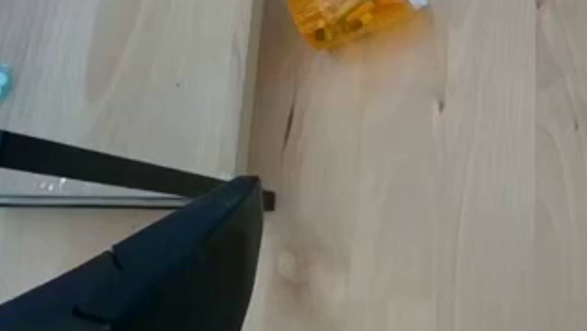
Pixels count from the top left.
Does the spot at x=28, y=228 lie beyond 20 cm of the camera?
Yes
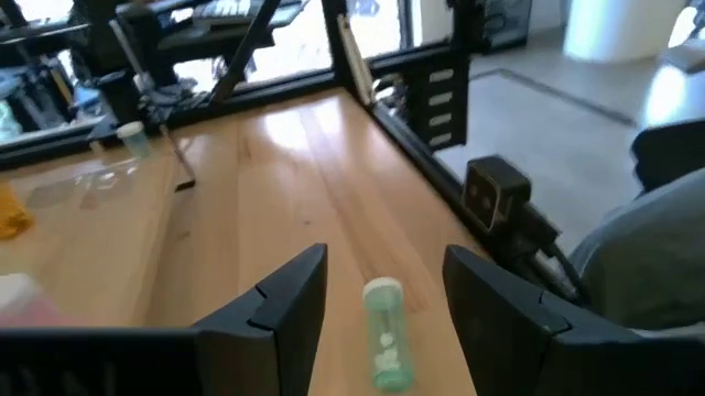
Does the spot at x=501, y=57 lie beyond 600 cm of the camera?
No
